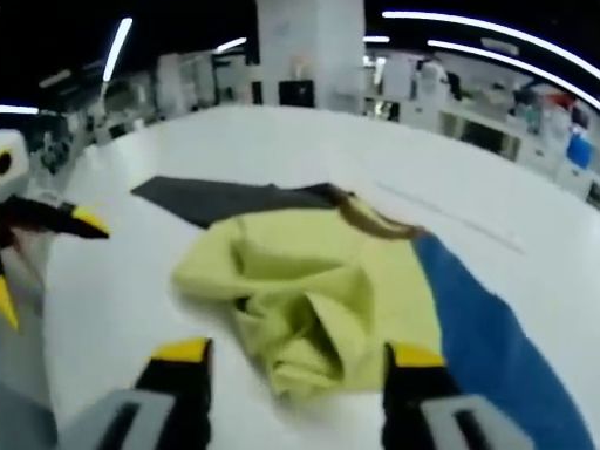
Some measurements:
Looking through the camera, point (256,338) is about 168mm away.
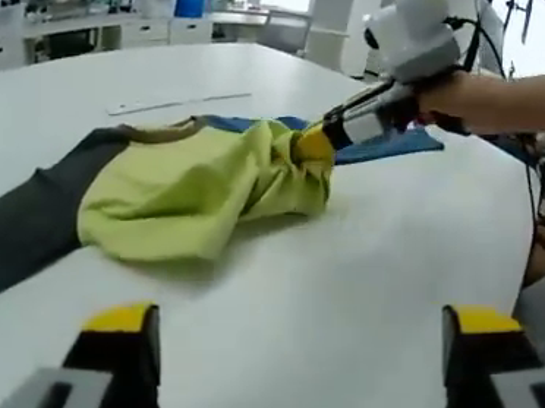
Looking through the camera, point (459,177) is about 441mm away.
